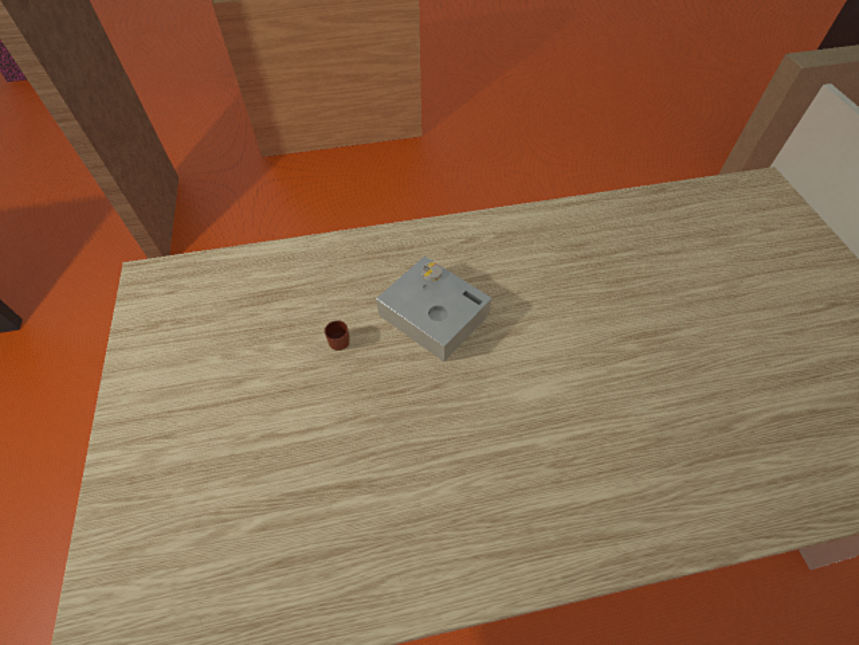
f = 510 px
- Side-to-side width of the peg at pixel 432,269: 0.043m
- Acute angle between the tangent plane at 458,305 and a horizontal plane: 0 degrees
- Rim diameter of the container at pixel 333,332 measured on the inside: 0.044m
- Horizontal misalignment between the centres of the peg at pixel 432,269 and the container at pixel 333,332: 0.235m
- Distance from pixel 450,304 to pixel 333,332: 0.249m
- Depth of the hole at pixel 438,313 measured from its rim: 0.015m
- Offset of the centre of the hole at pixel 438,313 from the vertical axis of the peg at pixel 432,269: 0.106m
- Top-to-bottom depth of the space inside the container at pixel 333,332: 0.038m
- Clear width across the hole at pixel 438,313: 0.040m
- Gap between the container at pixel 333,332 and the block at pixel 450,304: 0.079m
